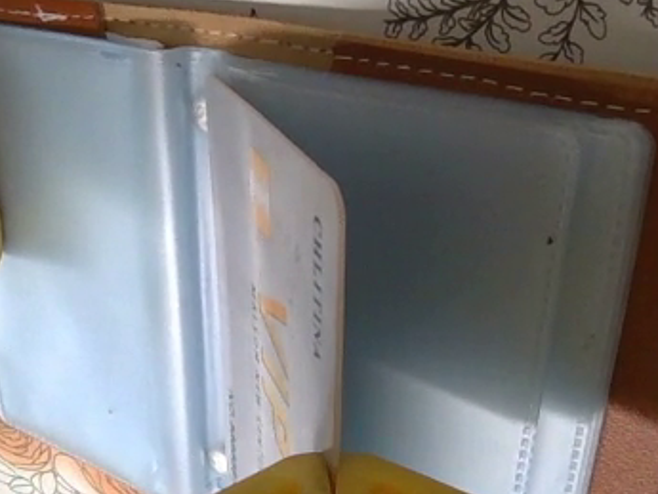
Operator: Find the distance between pixel (237, 393) and the camera. Report lengths in inches.
Robot: 5.7 in
Operator: Does the card at (283, 304) sit beyond the 2 in mark from the camera?
Robot: yes
Operator: How much distance lies between pixel (454, 376) and the card at (283, 304), point to point, in inches?
Robot: 1.1 in
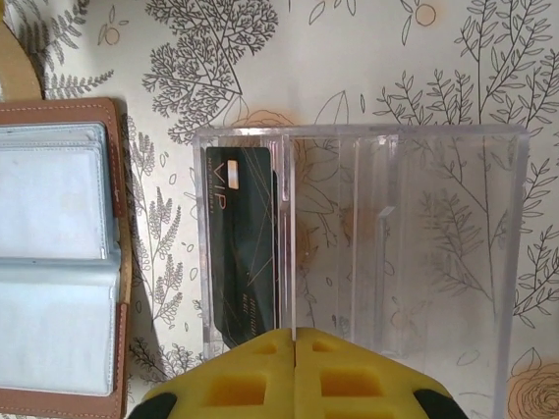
Operator: Find the distance between pixel (175, 143) and the camera. Report lengths in inches.
Robot: 7.2 in
Operator: Does pixel (391, 7) sit beyond the 10 in mark from the camera?
Robot: no
Operator: How much distance lies between pixel (391, 7) and pixel (524, 391), point to point, in inches?
Robot: 7.1 in
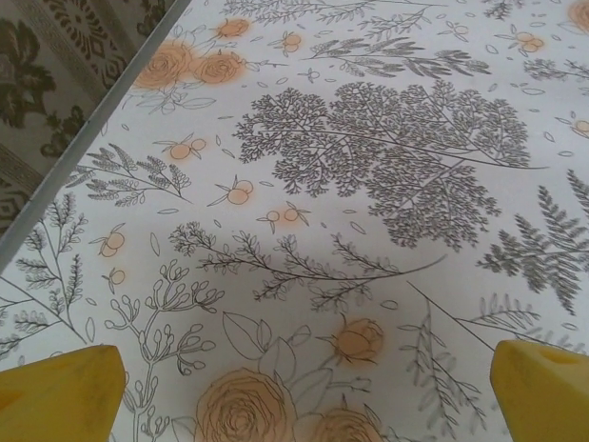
Operator: Find the distance between pixel (454, 425) and the camera. Report lengths in inches.
Robot: 5.4 in
Operator: Does pixel (361, 352) sit beyond the 14 in mark from the camera?
Robot: no
Operator: How much distance lies between pixel (521, 26) and pixel (361, 352), point to point, in inches?
Robot: 8.8 in
